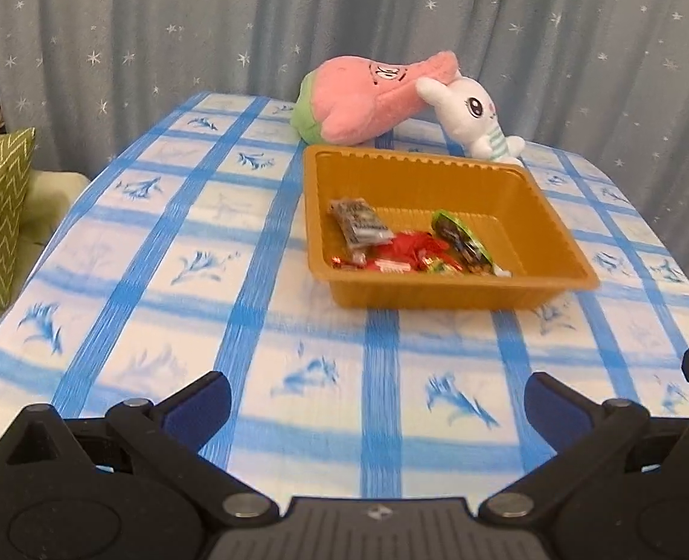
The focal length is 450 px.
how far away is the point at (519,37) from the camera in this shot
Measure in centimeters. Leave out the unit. 70.8
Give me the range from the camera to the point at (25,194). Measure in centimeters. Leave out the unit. 79.6
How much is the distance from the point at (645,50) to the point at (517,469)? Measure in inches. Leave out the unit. 35.0
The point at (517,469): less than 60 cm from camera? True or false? True
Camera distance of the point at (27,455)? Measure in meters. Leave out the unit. 0.071
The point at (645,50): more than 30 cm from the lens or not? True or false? True
